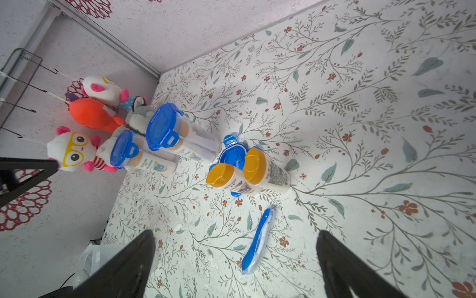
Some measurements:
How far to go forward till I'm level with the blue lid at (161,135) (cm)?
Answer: 21.5 centimeters
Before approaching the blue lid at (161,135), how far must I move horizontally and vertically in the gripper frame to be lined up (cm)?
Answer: 13.9 centimeters to the left / 3.2 centimeters down
